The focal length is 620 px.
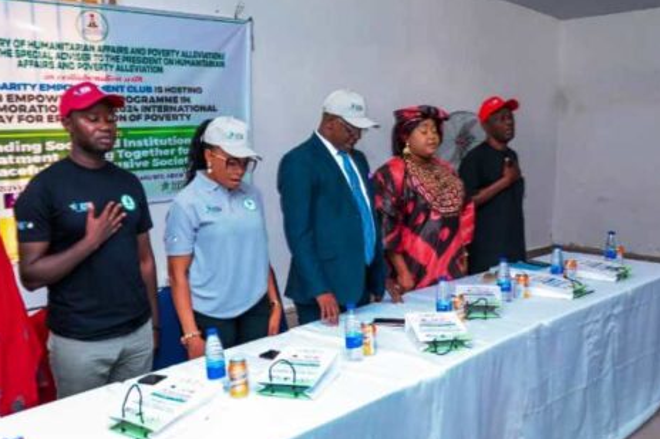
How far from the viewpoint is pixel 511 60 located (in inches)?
235

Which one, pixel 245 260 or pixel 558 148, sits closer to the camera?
pixel 245 260

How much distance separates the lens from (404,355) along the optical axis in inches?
67.9

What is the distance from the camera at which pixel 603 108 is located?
21.2 ft

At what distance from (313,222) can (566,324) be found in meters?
0.93

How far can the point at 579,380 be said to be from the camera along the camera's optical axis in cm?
224

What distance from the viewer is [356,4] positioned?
4219 mm

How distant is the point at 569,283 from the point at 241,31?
222cm

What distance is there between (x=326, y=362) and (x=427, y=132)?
1207mm

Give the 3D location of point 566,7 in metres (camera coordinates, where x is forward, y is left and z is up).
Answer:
(6.03, -2.26, 2.02)

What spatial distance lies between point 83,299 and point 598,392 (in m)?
1.88

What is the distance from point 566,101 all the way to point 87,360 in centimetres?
616

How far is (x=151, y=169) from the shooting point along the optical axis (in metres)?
3.18

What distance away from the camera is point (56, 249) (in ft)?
5.61

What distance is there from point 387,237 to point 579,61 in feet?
16.4

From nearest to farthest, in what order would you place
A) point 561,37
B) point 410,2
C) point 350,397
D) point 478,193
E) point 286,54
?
point 350,397 → point 478,193 → point 286,54 → point 410,2 → point 561,37

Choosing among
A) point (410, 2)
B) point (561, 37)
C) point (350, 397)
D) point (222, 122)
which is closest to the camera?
point (350, 397)

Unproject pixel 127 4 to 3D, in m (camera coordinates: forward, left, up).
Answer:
(3.02, 1.00, 1.06)

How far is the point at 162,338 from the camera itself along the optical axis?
6.86 feet

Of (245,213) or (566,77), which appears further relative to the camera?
(566,77)

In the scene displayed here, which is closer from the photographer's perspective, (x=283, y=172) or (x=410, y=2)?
(x=283, y=172)

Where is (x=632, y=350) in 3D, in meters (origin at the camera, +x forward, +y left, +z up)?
(2.55, -1.23, -0.53)

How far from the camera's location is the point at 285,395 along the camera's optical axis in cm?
145
